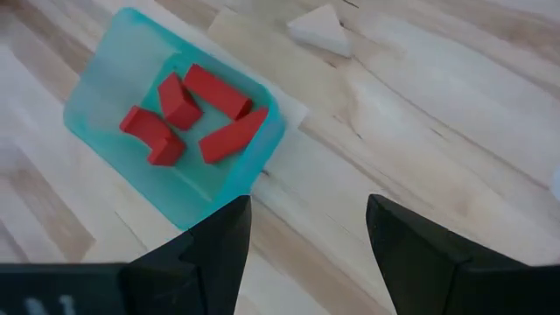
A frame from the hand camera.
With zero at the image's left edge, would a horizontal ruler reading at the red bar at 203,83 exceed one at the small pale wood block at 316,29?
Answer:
no
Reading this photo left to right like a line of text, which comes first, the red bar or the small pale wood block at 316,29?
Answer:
the red bar
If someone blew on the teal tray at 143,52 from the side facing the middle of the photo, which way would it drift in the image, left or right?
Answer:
left
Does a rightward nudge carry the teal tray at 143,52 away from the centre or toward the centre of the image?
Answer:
toward the centre
